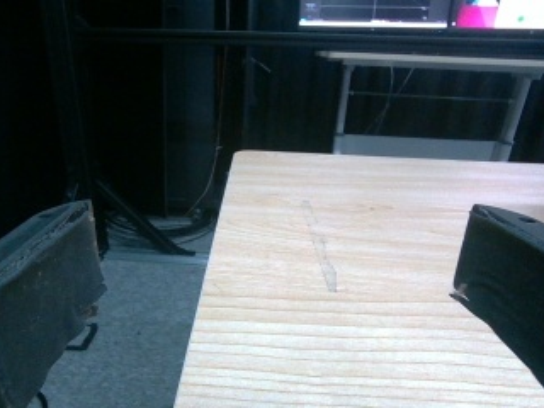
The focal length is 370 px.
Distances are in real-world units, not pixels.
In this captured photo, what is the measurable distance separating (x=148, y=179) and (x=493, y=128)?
1227mm

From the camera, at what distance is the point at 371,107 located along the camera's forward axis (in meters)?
1.309

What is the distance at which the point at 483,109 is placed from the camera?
4.339 feet

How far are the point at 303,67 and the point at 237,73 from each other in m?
0.226

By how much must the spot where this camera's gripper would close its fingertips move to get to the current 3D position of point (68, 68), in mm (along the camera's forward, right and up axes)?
(699, -469, 320)

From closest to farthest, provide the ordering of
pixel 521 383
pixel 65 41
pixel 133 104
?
pixel 521 383 < pixel 65 41 < pixel 133 104

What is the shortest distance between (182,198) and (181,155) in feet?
0.541

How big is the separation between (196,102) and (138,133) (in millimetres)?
220

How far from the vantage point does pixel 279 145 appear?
1.339 metres

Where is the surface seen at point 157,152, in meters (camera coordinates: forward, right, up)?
(1.247, -0.397, 0.179)

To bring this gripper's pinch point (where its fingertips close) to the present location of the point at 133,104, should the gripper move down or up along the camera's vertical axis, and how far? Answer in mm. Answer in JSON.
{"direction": "up", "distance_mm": 329}

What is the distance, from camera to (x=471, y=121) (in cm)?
133.7

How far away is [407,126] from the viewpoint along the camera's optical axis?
1.338 m

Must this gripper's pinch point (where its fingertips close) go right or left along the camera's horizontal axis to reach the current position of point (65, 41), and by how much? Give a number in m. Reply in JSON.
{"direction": "left", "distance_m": 0.465}

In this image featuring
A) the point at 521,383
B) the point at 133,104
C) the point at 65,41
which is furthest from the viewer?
the point at 133,104

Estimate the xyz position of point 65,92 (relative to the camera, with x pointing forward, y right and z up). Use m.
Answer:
(0.834, -0.489, 0.264)

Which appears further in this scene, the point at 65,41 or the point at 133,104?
the point at 133,104

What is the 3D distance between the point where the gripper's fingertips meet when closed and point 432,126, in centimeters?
137.7

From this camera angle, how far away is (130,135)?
1204 mm

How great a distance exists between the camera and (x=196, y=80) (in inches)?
47.48

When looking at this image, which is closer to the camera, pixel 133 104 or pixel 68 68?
pixel 68 68

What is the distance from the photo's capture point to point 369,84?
128.2 centimetres

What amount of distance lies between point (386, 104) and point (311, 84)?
271 millimetres

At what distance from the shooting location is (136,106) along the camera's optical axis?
3.814 feet

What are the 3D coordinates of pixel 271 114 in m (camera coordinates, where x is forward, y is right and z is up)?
(1.295, -0.005, 0.312)

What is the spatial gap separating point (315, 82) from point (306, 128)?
0.513ft

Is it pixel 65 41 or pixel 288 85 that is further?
pixel 288 85
